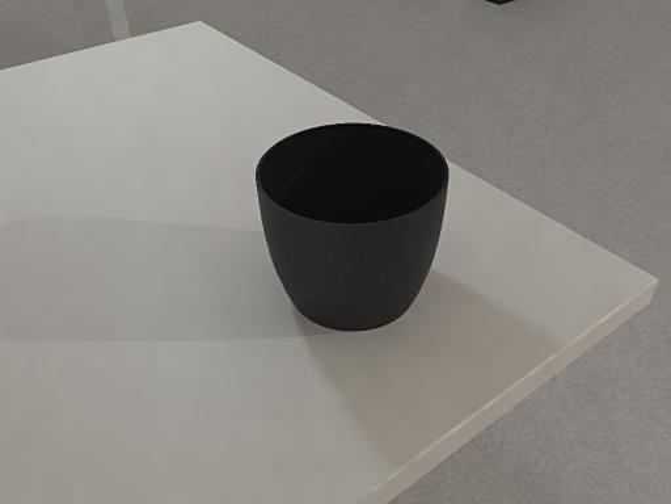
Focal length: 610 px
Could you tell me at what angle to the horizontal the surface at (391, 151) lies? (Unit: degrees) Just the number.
89
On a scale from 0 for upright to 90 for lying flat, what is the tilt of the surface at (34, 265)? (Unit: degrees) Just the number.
90
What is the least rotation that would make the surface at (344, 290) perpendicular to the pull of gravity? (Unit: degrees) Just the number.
83
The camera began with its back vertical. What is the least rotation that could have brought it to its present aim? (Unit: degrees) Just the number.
39
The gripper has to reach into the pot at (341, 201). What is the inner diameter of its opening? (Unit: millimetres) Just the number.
133
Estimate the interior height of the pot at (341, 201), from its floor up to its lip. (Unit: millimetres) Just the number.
109
